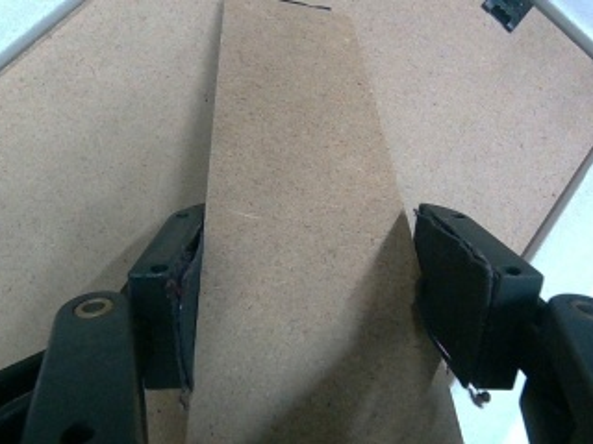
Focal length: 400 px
### Which lies at a shorter distance from the camera: the surface at column 555, row 248 or the long fold-out stand near column 299, row 230? Use a full sentence.
The surface at column 555, row 248 and the long fold-out stand near column 299, row 230 differ in depth, and the closer of them is the long fold-out stand near column 299, row 230.

### Which lies at a shorter distance from the camera: the surface at column 388, row 357 or the surface at column 462, row 84? Use a full sentence.
The surface at column 388, row 357 and the surface at column 462, row 84 differ in depth, and the closer of them is the surface at column 388, row 357.

### Which lies at a shorter distance from the camera: the surface at column 527, row 124 or the surface at column 295, row 313? Use a full sentence.
The surface at column 527, row 124 and the surface at column 295, row 313 differ in depth, and the closer of them is the surface at column 295, row 313.

### Tell me the distance from the viewpoint to the surface at column 269, row 115. Use a full sentence.
The distance from the camera to the surface at column 269, row 115 is 10.5 cm.

### Give me the range from the camera to the surface at column 75, row 289. Use a full sentence.
The surface at column 75, row 289 has a depth from the camera of 12.5 cm.

